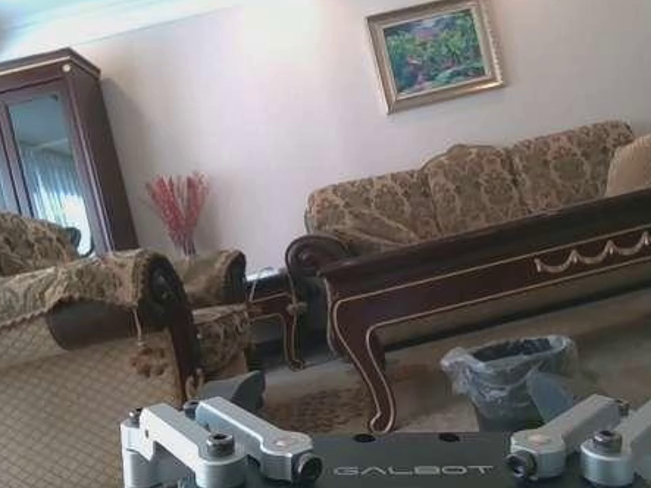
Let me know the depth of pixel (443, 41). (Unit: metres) around 3.71 m
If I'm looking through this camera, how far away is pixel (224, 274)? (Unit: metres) around 2.25 m
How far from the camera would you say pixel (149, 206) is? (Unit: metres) around 3.81 m
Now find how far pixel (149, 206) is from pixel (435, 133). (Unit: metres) around 1.91 m
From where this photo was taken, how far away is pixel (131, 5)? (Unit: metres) around 3.82 m
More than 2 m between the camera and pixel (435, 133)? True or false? true
